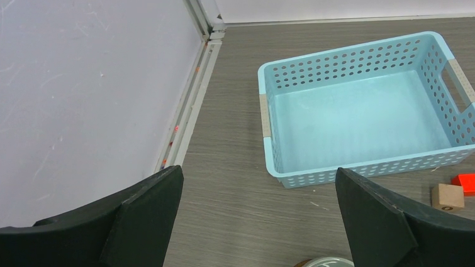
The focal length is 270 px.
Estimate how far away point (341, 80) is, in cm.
50.6
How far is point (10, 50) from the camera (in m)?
0.30
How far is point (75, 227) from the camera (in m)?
0.07
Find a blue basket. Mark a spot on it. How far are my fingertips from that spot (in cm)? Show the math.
Where the fingertips would meet: at (257, 173), depth: about 14.9 cm
Blue basket: at (360, 113), depth: about 47.7 cm
Forward = object depth - fingertip depth = 47.7 - 14.9 = 32.8 cm
Right of the fingertips: about 17.4 cm
Down from the fingertips: about -6.4 cm
Total distance = sqrt(forward^2 + right^2 + down^2) = sqrt(32.8^2 + 17.4^2 + (-6.4)^2) = 37.7 cm
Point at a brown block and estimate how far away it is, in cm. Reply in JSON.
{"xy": [447, 193], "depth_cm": 36.6}
